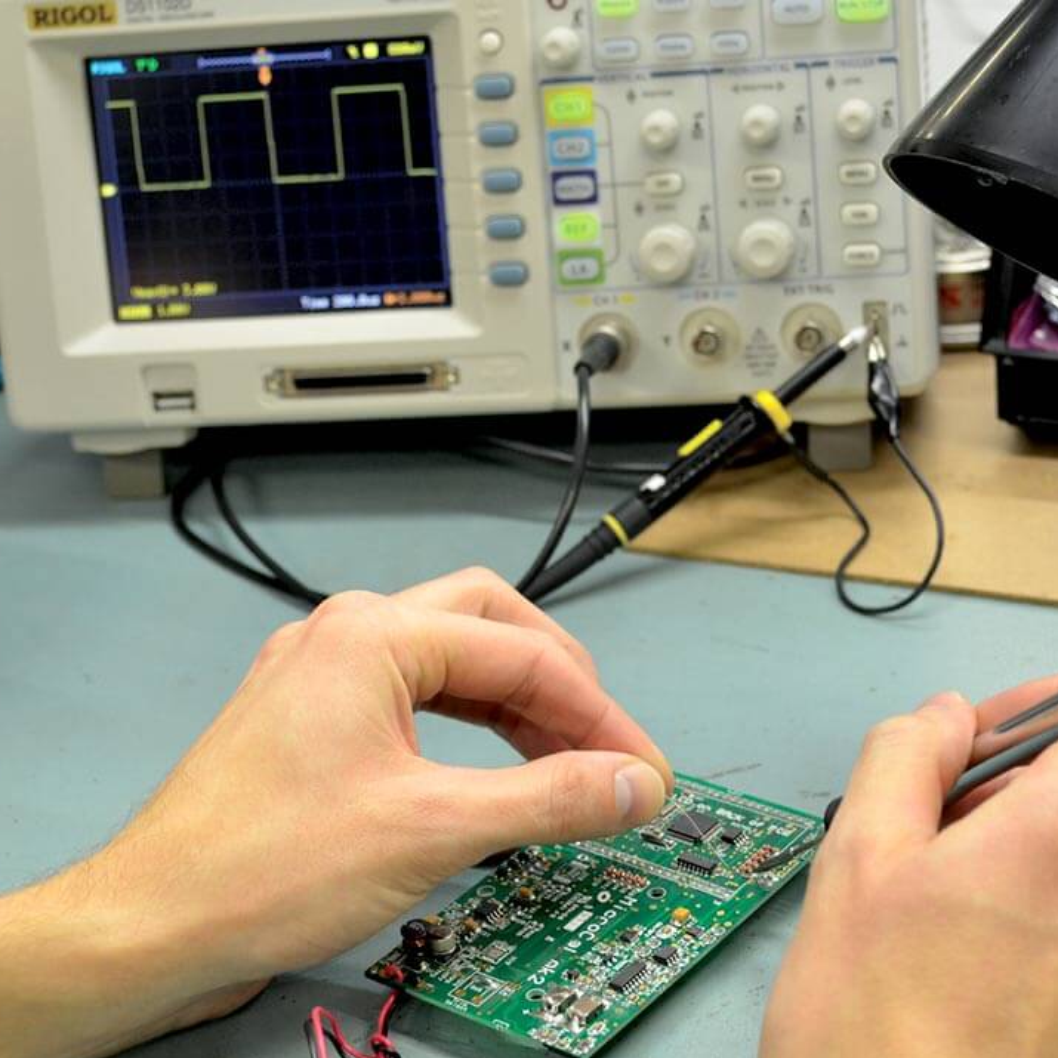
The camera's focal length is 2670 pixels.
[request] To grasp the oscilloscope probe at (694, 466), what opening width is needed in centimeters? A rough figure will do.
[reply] roughly 1 centimeter
